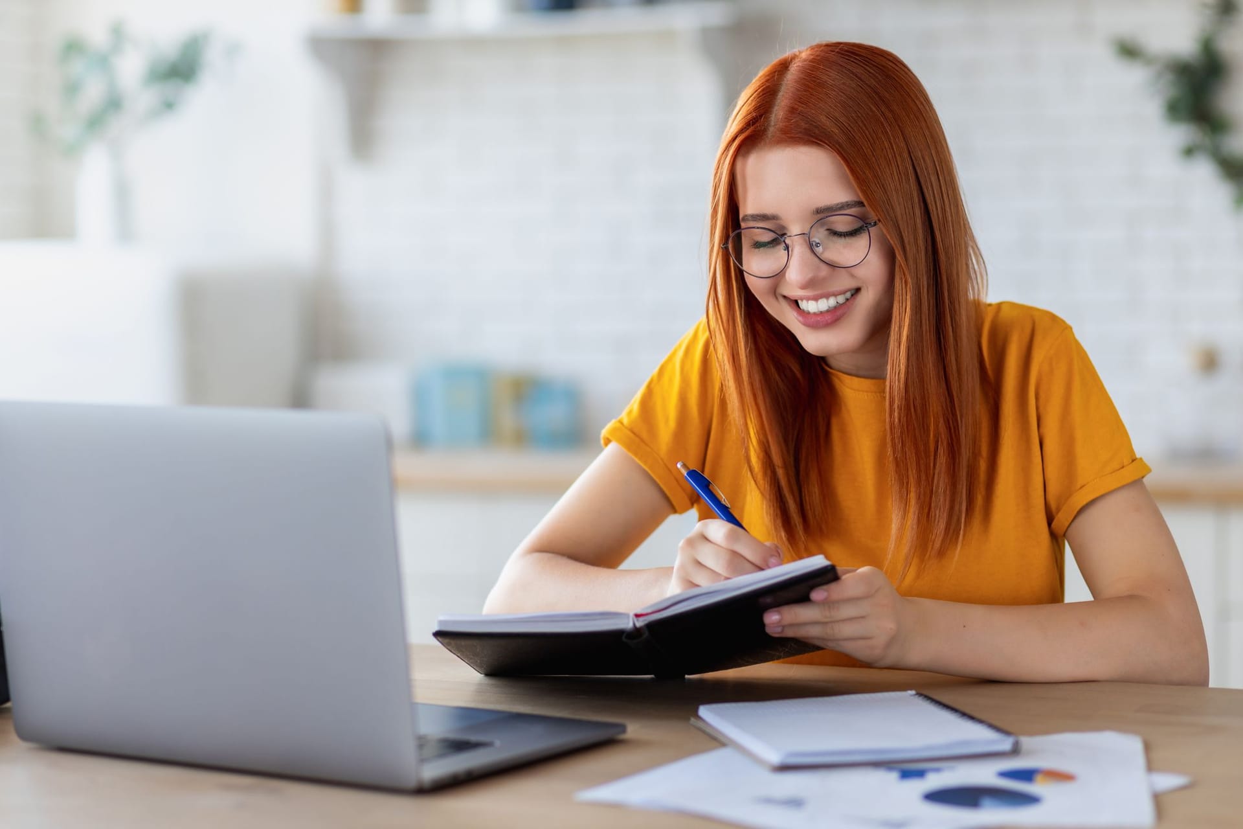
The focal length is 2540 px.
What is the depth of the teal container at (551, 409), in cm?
385.6
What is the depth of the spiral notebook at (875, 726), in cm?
152.6
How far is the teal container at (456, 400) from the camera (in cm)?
388.1
